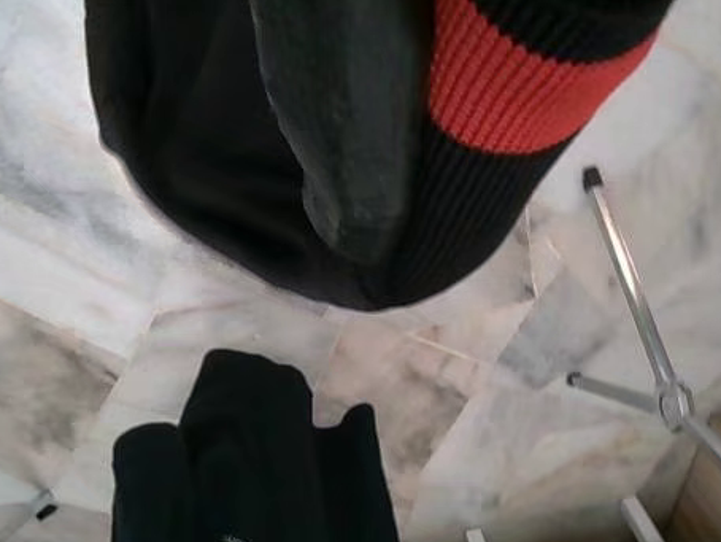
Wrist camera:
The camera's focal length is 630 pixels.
**What's the length of the vector from the surface at (321, 369) to the surface at (705, 196)? Tell me briefly.**
roughly 697 mm

**What's the length of the vector from the surface at (183, 468) to the surface at (40, 460)? Tell me briefly.**
roughly 641 mm

**What's the length of the vector from the surface at (231, 323) to the surface at (8, 61)? Tell me briefly.**
roughly 458 mm

**From where the camera sits, does the surface at (40, 460) lie nearer than the surface at (539, 476)? Yes or no?**
yes

**Depth estimate for the surface at (231, 323), please. Tell me briefly.**
It's 1008 mm away.

**Out of the surface at (183, 468) and the surface at (705, 196), which one is the farther away? Tell me briefly.**
It would be the surface at (705, 196).

**How much distance separates the camera from the surface at (321, 369)? Tell me briefly.**
I'd say 1091 mm.

**How far away does the surface at (8, 61) sit from the point where this was shot? Tell me briefly.**
About 767 mm from the camera.

